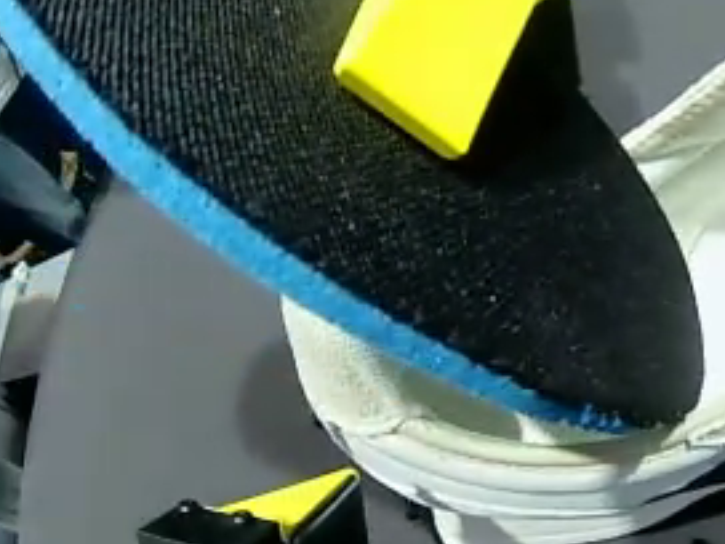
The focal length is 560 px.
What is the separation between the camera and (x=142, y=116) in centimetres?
4.6

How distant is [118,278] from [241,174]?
0.342 meters

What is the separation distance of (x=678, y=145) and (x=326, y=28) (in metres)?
0.093

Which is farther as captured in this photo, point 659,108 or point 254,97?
point 659,108

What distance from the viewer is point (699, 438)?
0.091 meters

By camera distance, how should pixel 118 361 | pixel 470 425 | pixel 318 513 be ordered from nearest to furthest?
pixel 318 513 < pixel 470 425 < pixel 118 361

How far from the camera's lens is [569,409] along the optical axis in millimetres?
63

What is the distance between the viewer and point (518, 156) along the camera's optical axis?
0.080m

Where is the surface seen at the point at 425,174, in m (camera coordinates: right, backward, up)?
(0.007, -0.067, 0.012)

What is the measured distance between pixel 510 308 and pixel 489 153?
24mm

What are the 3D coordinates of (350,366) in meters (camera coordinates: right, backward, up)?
(-0.003, -0.111, -0.018)

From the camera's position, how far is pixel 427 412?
0.111m

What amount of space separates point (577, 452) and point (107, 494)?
258mm

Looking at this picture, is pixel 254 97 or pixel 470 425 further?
pixel 470 425

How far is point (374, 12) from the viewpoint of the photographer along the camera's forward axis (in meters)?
0.067

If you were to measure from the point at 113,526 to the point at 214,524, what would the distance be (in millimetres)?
228

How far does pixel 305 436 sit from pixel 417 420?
136 millimetres

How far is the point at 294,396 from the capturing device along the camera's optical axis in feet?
0.811

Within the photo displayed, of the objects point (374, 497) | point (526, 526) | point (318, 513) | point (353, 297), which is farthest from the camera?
point (374, 497)

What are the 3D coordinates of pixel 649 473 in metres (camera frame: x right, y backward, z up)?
(0.057, -0.100, -0.043)

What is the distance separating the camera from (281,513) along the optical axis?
91mm

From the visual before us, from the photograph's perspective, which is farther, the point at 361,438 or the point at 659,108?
the point at 659,108

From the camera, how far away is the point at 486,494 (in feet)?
0.384
